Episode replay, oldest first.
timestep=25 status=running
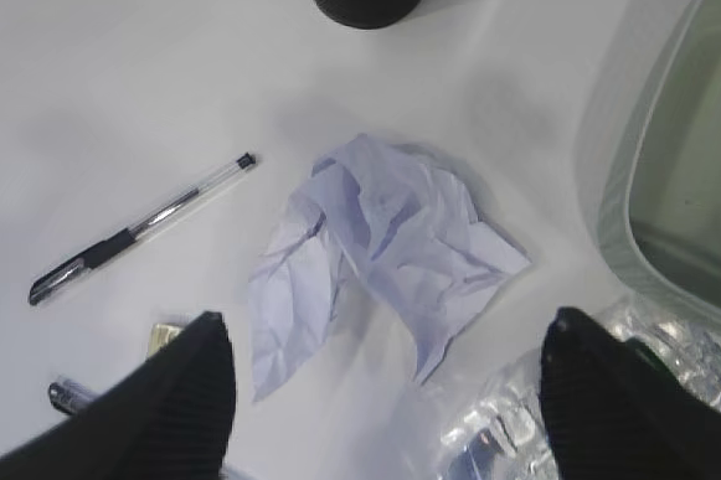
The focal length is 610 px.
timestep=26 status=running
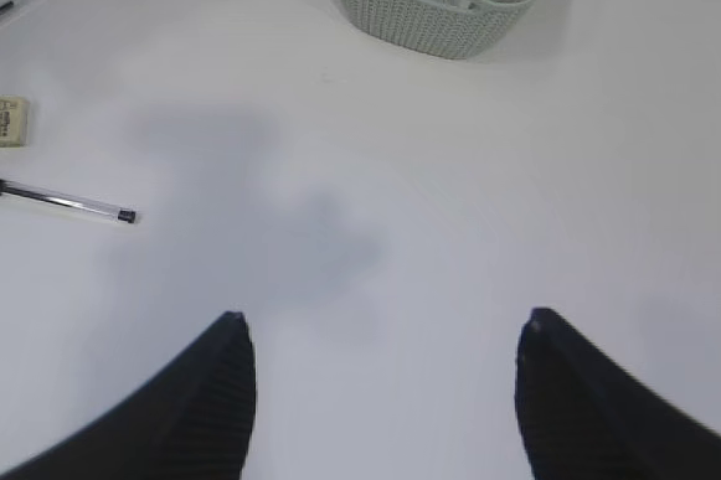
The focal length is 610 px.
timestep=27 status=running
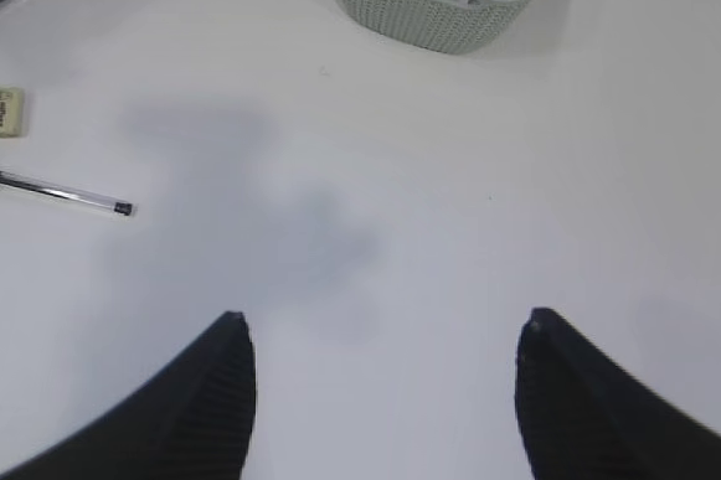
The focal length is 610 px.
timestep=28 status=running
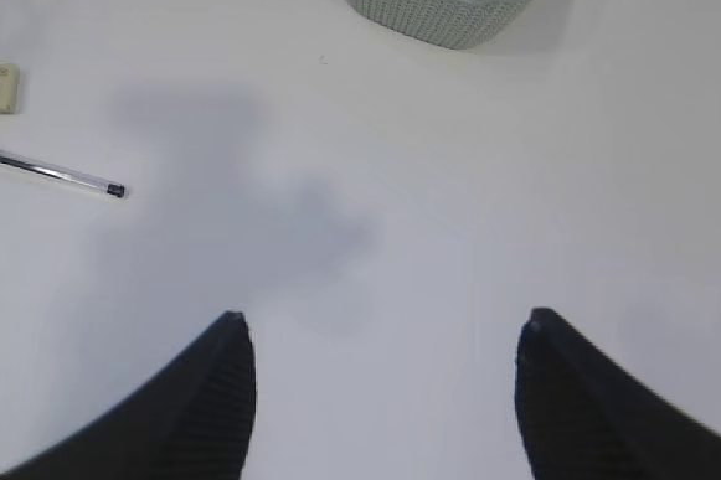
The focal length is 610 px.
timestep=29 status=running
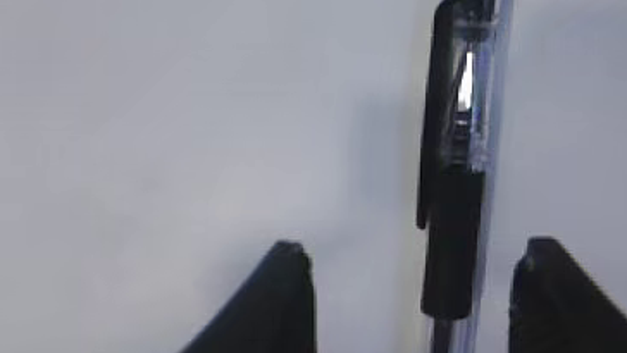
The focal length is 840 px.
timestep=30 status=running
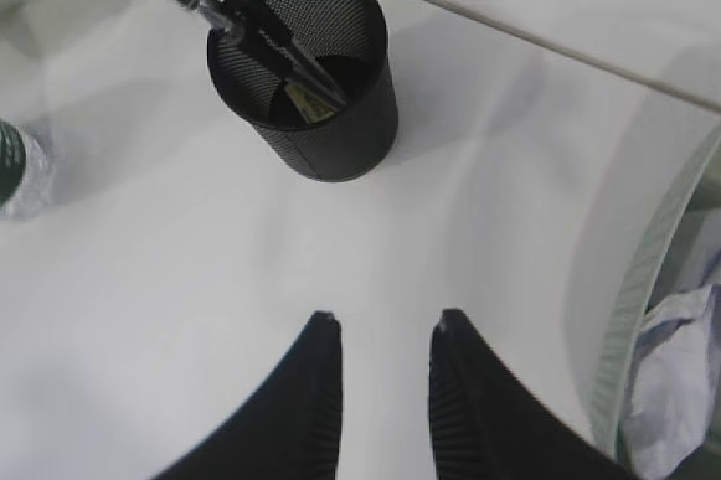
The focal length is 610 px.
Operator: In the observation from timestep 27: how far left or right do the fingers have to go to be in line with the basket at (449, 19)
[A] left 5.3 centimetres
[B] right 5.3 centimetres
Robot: B
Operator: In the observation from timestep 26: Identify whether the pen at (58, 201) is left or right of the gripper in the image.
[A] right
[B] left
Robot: B
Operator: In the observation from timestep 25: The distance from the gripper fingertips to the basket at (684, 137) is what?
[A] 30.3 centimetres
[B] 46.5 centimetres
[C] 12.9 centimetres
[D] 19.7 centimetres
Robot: A
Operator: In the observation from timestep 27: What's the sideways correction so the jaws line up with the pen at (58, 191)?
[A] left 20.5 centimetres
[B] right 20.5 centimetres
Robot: A
